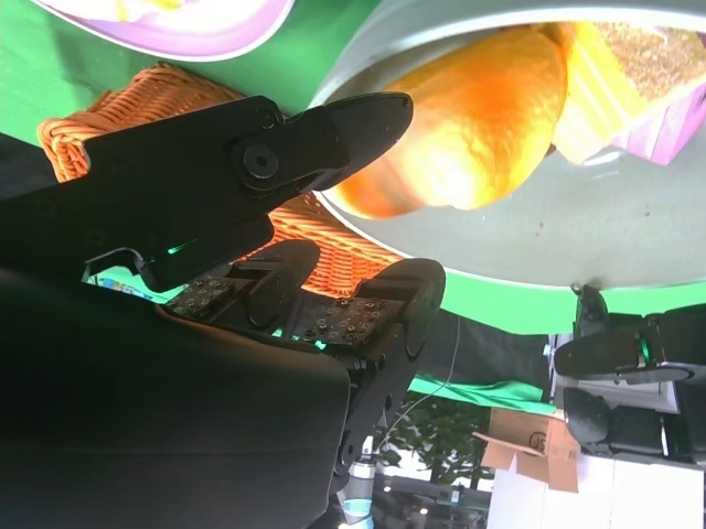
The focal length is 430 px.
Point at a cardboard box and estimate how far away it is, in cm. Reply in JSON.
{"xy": [537, 440], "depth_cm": 201.2}
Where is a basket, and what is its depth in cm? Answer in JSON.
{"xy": [162, 90], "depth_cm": 28.1}
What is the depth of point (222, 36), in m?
0.236
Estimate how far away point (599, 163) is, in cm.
24.5
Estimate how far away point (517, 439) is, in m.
2.082
